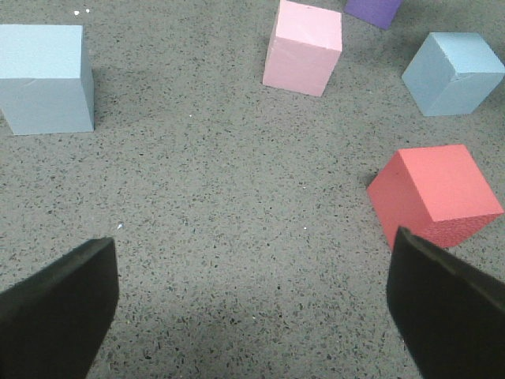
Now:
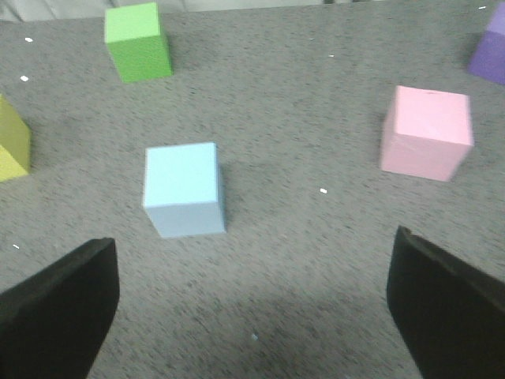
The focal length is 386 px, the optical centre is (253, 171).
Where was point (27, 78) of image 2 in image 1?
out of view
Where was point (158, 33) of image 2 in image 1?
out of view
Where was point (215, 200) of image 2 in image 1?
[78, 78]
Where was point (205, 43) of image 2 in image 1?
out of view
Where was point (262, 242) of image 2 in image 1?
[136, 142]
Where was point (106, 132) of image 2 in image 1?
out of view
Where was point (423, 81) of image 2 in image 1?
hidden
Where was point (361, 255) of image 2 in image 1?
[239, 155]
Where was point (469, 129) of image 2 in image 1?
[339, 38]
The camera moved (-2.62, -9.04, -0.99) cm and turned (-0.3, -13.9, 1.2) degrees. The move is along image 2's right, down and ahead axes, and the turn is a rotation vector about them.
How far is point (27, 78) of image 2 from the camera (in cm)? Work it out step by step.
In image 1: out of view, so can't triangulate
Depth by eye ~ 48.9 cm
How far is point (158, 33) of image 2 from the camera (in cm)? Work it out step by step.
In image 1: out of view, so can't triangulate
Depth by eye ~ 42.9 cm
